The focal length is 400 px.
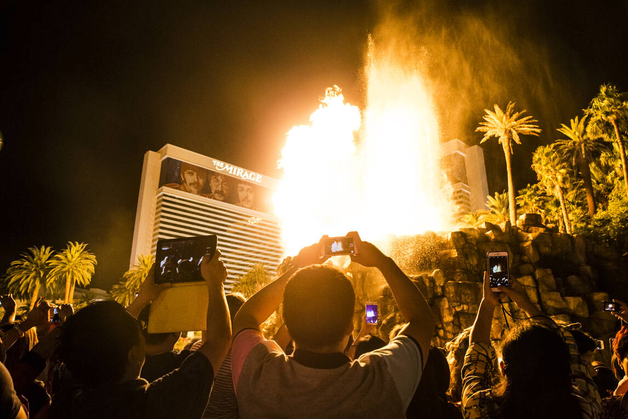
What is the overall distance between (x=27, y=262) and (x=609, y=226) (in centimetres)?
6764

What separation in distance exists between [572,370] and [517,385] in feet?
1.82

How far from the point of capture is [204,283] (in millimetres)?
2778

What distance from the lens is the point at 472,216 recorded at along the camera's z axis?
166 ft

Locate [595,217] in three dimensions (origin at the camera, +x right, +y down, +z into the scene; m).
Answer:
(27.31, 0.78, 39.16)

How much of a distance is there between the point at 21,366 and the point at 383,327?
799 inches

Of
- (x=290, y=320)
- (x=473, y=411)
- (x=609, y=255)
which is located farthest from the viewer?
(x=609, y=255)

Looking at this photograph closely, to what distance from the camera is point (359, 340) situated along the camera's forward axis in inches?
161

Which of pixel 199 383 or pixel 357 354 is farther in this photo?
pixel 357 354

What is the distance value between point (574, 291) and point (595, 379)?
25.2 metres

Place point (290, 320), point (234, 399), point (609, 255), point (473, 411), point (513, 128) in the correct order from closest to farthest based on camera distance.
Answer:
point (290, 320) < point (473, 411) < point (234, 399) < point (609, 255) < point (513, 128)

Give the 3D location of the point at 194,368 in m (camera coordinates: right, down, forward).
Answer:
(-0.68, 0.91, 2.30)

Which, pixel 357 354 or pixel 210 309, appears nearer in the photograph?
pixel 210 309

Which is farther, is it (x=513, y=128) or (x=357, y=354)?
(x=513, y=128)

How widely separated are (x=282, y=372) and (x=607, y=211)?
154ft

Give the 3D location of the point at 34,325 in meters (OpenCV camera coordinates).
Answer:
(-3.20, 1.33, 4.58)

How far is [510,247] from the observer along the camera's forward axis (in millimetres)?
28150

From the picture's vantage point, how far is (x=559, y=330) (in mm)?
2908

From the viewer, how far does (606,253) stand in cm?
3025

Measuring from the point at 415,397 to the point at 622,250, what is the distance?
41.5 metres

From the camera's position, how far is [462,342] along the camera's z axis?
3.96 m

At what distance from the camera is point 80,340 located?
7.67 ft

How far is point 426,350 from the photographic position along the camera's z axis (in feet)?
7.49
